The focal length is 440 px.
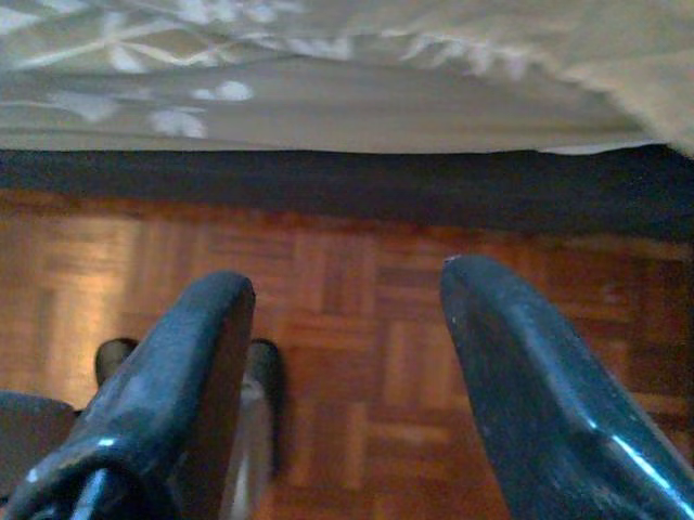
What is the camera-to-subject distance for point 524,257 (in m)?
0.677

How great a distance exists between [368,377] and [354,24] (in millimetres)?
514

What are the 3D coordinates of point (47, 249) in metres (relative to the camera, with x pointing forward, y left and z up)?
(0.656, 0.455, 0.010)

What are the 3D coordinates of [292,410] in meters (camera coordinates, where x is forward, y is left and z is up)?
(0.654, 0.082, -0.232)

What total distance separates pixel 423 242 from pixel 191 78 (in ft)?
1.405

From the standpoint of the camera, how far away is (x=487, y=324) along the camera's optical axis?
75 mm

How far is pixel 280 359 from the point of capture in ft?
2.142

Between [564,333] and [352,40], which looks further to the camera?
[352,40]

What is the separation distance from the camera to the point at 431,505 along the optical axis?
643 mm

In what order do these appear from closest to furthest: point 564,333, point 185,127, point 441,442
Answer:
point 564,333, point 185,127, point 441,442

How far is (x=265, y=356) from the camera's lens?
621mm

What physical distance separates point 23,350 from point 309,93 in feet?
2.100

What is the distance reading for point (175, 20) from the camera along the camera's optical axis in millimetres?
250

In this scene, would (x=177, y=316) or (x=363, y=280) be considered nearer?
(x=177, y=316)

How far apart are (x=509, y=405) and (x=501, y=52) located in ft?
0.775

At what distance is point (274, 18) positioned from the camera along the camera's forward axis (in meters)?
0.244

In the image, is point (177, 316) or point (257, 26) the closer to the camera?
point (177, 316)

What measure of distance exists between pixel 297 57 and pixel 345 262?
410 millimetres

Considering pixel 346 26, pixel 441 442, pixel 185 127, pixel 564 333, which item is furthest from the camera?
pixel 441 442

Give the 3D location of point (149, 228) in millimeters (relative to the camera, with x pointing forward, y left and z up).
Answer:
(655, 298, 43)

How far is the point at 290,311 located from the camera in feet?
2.160

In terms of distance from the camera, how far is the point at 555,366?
6.1 cm

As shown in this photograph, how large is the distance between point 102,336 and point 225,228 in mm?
250
